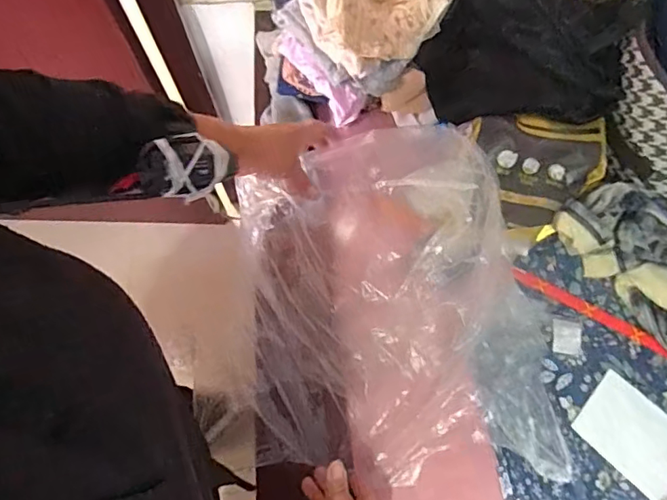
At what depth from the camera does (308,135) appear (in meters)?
0.548

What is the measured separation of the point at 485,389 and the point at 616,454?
15.7 centimetres

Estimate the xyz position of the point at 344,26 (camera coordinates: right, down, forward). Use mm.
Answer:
(13, -255, 588)

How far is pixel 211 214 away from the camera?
1436 millimetres

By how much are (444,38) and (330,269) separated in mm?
314

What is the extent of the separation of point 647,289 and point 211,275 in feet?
3.539

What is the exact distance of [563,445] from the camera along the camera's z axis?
56.2cm

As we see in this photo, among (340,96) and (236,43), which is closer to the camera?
(340,96)

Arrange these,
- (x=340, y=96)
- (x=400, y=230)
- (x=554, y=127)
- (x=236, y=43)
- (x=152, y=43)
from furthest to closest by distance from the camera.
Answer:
1. (x=236, y=43)
2. (x=152, y=43)
3. (x=340, y=96)
4. (x=554, y=127)
5. (x=400, y=230)

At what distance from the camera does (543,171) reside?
0.577 meters

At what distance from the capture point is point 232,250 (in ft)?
4.727

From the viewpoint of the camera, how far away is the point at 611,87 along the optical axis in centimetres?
57.2

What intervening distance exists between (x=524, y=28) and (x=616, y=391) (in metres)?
0.421

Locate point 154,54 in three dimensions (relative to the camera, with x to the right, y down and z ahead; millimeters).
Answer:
(-304, -333, 895)

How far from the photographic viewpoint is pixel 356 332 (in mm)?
549

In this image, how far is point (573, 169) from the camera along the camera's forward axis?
579 mm

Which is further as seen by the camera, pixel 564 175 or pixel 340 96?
pixel 340 96

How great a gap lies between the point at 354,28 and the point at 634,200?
0.361 m

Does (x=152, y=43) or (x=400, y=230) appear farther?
(x=152, y=43)

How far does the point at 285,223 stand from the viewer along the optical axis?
620 millimetres

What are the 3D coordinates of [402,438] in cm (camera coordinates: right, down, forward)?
(7.3, 19.7, 56.5)

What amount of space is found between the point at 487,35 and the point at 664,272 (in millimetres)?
336

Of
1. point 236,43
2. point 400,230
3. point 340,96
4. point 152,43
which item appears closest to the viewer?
point 400,230
